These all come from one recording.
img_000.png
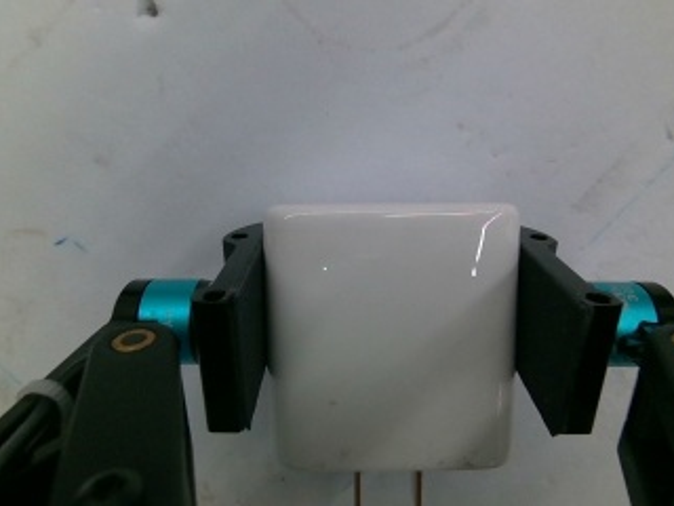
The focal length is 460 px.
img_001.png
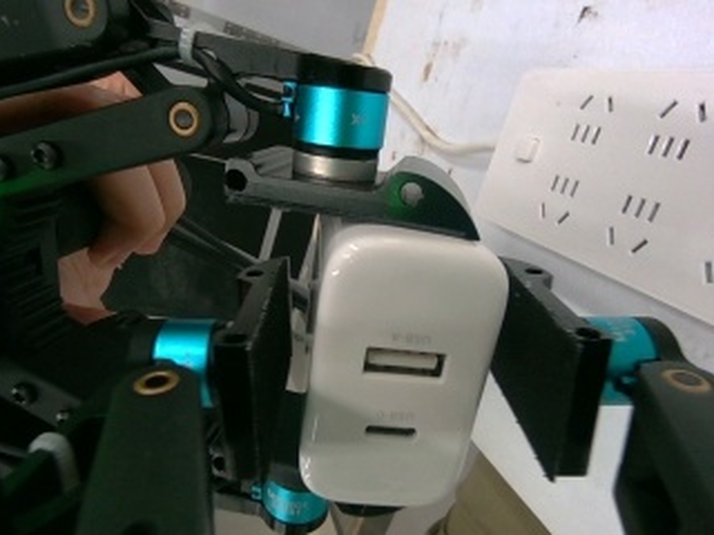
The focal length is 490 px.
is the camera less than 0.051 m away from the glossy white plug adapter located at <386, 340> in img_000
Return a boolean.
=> false
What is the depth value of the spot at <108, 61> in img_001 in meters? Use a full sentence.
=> The picture puts the spot at <108, 61> in img_001 at a depth of 0.068 m.
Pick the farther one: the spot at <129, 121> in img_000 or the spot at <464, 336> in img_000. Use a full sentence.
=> Measured from the camera, the farther of the spot at <129, 121> in img_000 and the spot at <464, 336> in img_000 is the spot at <129, 121> in img_000.
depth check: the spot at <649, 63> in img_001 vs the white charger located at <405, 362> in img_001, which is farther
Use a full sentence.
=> As for the spot at <649, 63> in img_001 and the white charger located at <405, 362> in img_001, the farther away is the spot at <649, 63> in img_001.
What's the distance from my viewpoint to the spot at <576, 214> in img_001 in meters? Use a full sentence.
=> The spot at <576, 214> in img_001 has a depth from the camera of 0.228 m.
